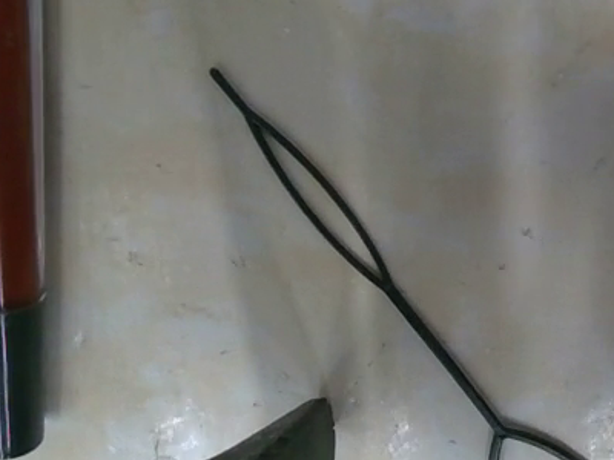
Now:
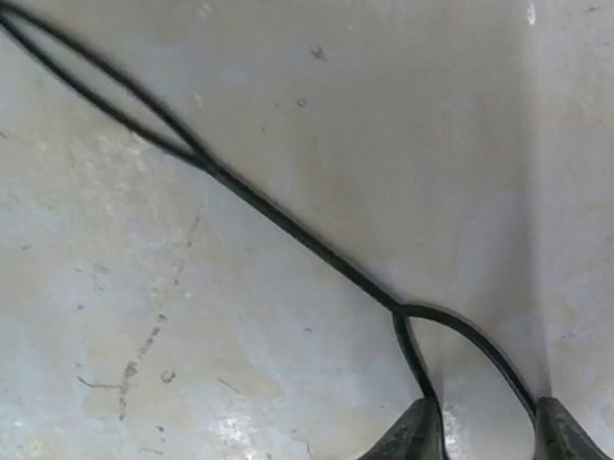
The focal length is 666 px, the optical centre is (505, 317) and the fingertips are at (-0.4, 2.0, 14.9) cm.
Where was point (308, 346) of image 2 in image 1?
[449, 454]
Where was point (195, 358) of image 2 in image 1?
[344, 454]
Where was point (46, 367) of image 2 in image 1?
[208, 450]
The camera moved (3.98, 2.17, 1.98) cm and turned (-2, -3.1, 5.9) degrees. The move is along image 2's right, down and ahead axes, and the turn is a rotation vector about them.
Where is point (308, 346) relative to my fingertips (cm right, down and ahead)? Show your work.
Match in image 1: (449, 454)
Lens distortion: small
Without the rotation = (449, 454) rotated by (2, 3.1, -5.9) degrees = (498, 433)
Disparity in x = 498 - 308 = 190 px
Pixels from centre = 498 - 505 = -7 px
Depth = (focal length * move right - pixels from centre * move ahead) / disparity = (666 * 3.98 - (-7) * 1.98) / 190 = (2650.68 - (-13.86)) / 190 = 2664.54 / 190 = 14.0 cm
Right of the camera = (x - centre x) * depth / focal length = (308 - 505) * 14.0 / 666 = -4.1 cm
Down from the camera = (y - centre y) * depth / focal length = (346 - 317) * 14.0 / 666 = 0.6 cm
Offset = (right, down, depth) - fingertips = (-4.1, 0.6, 14.0) - (-0.4, 2.0, 14.9) = (-3.7, -1.4, -0.9) cm
Would closing now pinch that exact spot? maybe
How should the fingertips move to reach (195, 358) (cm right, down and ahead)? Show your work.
Match in image 1: (344, 454)
Lens distortion: small
Without the rotation = (344, 454) rotated by (2, 3.1, -5.9) degrees = (396, 442)
Disparity in x = 396 - 195 = 201 px
Pixels from centre = 396 - 505 = -109 px
Depth = (focal length * move right - pixels from centre * move ahead) / disparity = (666 * 3.98 - (-109) * 1.98) / 201 = (2650.68 - (-215.82)) / 201 = 2866.5 / 201 = 14.3 cm
Right of the camera = (x - centre x) * depth / focal length = (195 - 505) * 14.3 / 666 = -6.7 cm
Down from the camera = (y - centre y) * depth / focal length = (358 - 317) * 14.3 / 666 = 0.9 cm
Offset = (right, down, depth) - fingertips = (-6.7, 0.9, 14.3) - (-0.4, 2.0, 14.9) = (-6.3, -1.1, -0.6) cm
Would closing now pinch that exact spot? no
